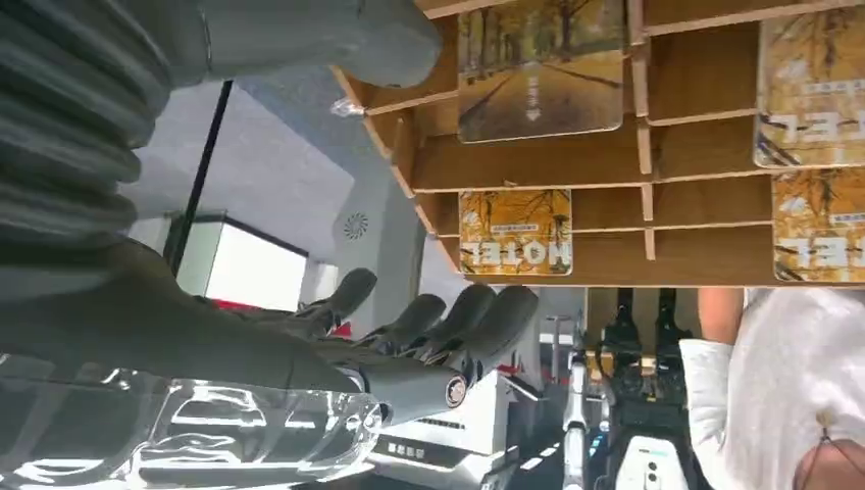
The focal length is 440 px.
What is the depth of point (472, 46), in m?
0.15
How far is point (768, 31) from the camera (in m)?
0.13
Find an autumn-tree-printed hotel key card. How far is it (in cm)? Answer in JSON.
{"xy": [514, 222], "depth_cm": 20.9}
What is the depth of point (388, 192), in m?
1.43
